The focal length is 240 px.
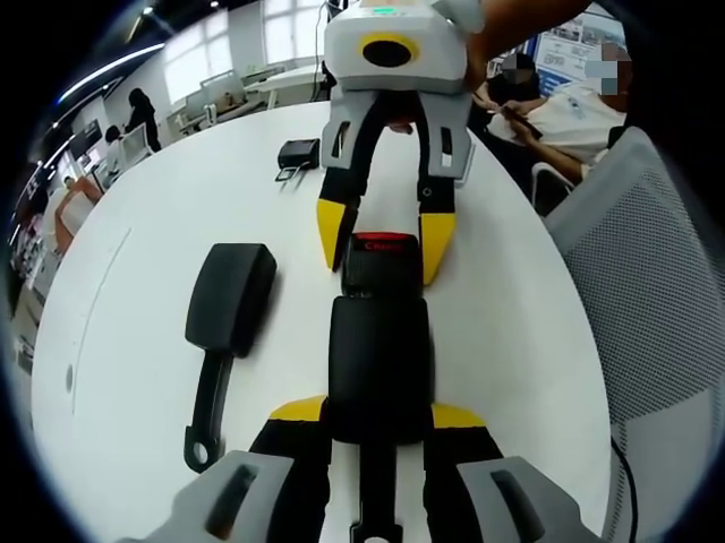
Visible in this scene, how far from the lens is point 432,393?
128mm

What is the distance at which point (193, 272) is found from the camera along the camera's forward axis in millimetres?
170

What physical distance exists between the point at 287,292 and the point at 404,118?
0.16 m

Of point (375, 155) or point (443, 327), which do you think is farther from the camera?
point (375, 155)

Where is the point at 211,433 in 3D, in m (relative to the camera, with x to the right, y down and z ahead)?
(-0.098, 0.086, 0.102)

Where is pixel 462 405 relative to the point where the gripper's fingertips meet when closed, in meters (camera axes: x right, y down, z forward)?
(0.049, 0.008, 0.008)

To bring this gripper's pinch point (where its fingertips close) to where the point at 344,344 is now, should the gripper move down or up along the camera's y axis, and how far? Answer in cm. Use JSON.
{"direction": "up", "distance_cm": 3.4}

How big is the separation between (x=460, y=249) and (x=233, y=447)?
0.22 metres

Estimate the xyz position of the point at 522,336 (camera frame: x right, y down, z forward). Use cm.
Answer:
(10.7, 3.2, 14.7)

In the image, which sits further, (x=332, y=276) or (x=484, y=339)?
(x=332, y=276)

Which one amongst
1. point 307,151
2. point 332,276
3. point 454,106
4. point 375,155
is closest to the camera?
point 454,106

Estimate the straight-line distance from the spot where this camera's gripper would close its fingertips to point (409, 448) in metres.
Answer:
0.03

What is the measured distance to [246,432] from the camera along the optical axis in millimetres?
110

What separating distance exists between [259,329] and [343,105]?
163mm

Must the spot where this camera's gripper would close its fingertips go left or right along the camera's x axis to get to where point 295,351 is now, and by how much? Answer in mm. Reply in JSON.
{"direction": "left", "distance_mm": 52}

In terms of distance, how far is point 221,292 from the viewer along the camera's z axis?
129 millimetres

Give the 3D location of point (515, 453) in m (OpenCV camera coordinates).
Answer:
(0.088, 0.099, 0.105)

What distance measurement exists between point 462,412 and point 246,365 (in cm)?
12.6

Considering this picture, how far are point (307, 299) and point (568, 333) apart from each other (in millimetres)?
205

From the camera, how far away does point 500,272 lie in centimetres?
17.6

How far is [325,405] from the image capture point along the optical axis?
98 mm

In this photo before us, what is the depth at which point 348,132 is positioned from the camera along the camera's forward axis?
0.14 meters

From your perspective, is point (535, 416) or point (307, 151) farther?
point (307, 151)

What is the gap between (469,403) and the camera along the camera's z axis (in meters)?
0.12

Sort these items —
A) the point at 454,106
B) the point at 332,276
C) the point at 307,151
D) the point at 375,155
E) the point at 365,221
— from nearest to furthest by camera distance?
the point at 454,106
the point at 332,276
the point at 365,221
the point at 307,151
the point at 375,155

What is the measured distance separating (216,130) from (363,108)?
0.55m

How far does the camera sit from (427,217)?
0.460 feet
